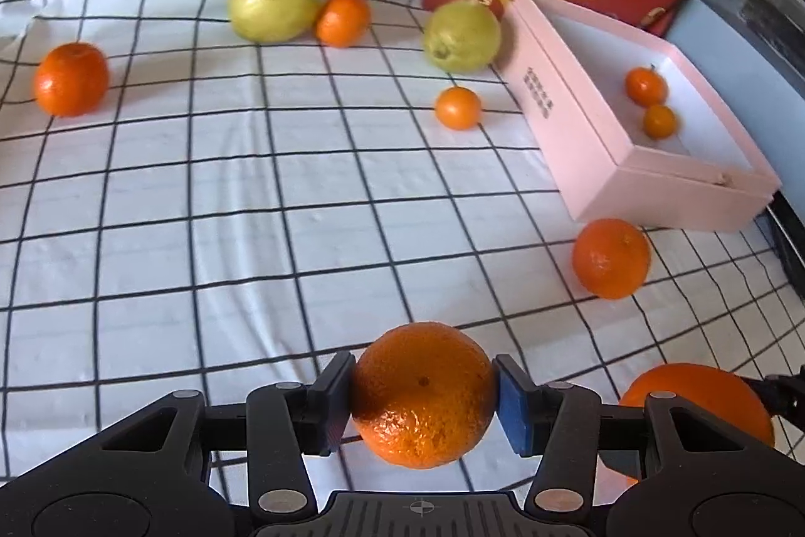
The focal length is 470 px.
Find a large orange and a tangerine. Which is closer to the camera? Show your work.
Large orange: pixel (424, 391), depth ≈ 12.2 cm
Tangerine: pixel (72, 76), depth ≈ 19.4 cm
Depths: 12.2 < 19.4
Closer to the camera: large orange
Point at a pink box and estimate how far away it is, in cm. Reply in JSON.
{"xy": [567, 59], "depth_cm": 28.4}
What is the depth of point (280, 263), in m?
0.21
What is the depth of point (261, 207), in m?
0.22
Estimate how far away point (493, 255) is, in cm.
24.9
